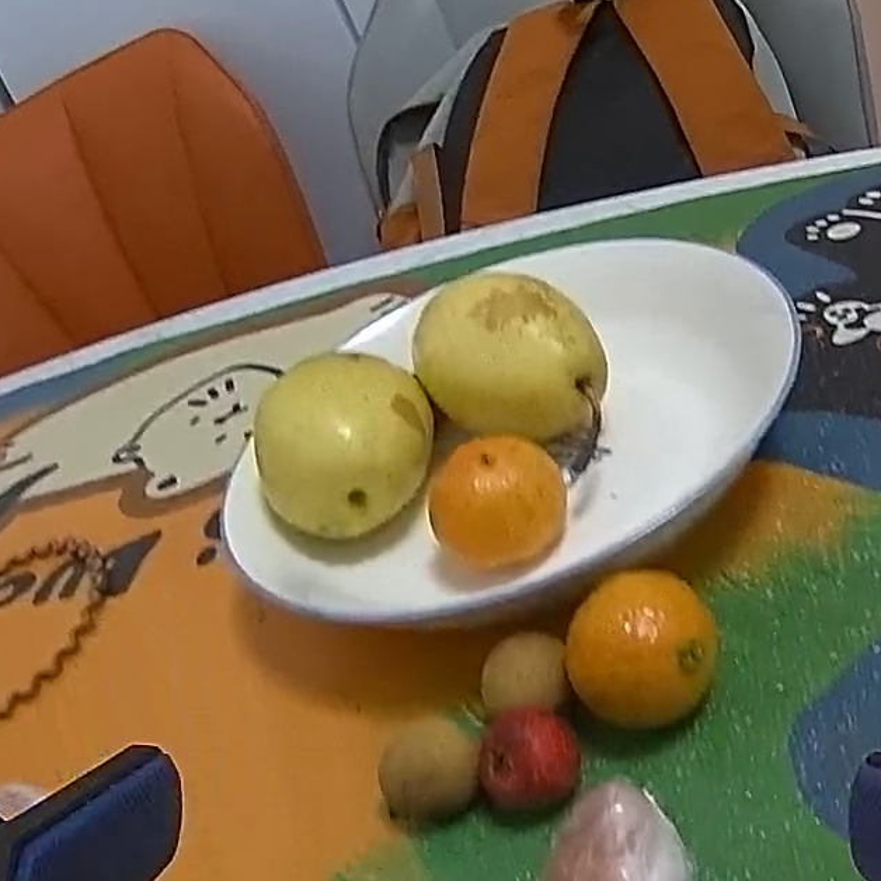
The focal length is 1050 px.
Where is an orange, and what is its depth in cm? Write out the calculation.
Location: (498, 500)
Endpoints: (427, 510), (566, 498)
Size in pixels = √((566 - 427)² + (510 - 498)²) = 140 px
Real size ≈ 4.3 cm
Distance from the camera = focal length · real size / size in pixels = 1050 · 4.3 / 140 = 32.2 cm
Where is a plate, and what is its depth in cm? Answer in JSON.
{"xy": [706, 366], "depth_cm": 36.0}
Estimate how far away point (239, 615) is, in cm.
37.8
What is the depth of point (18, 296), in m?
1.129
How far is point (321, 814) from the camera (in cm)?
28.7
